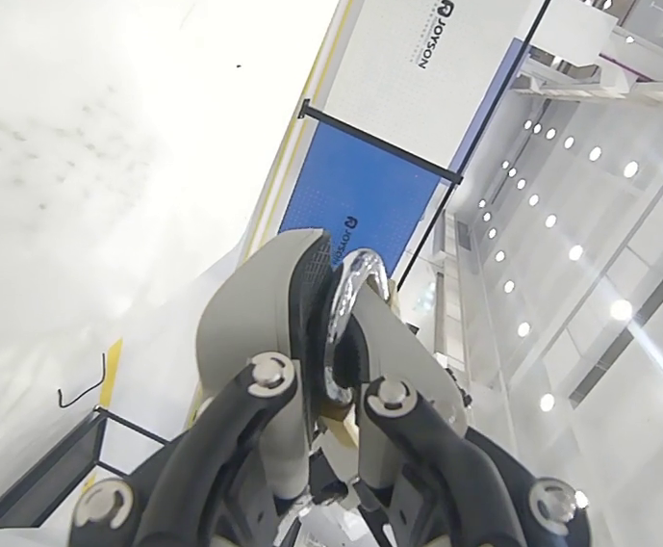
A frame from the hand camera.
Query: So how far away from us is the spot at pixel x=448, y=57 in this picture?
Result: About 2923 millimetres.
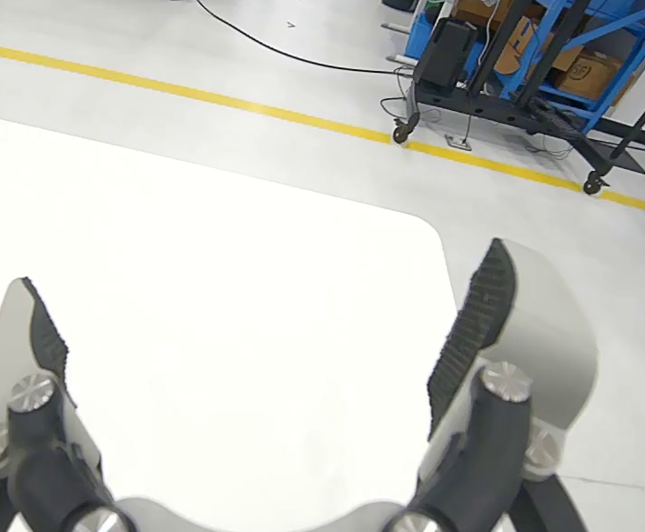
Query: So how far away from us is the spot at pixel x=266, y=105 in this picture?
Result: About 1994 millimetres.
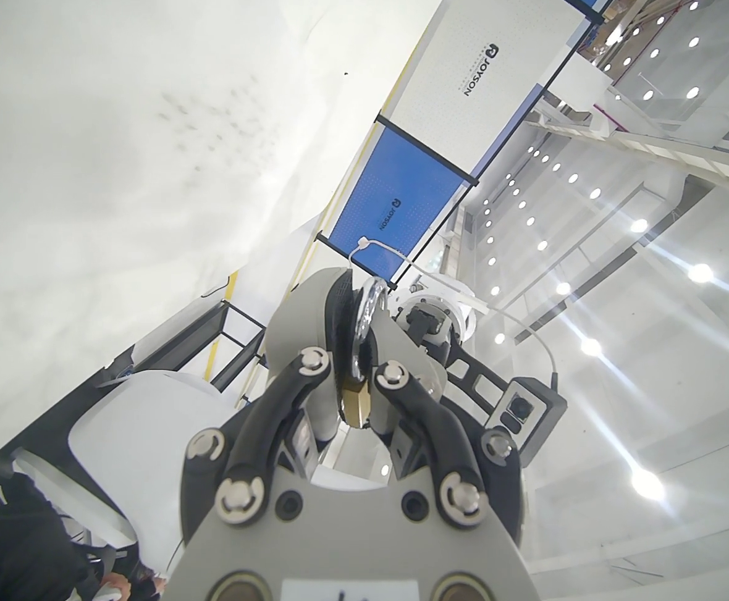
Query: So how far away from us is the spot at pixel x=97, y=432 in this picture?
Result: About 366 millimetres.
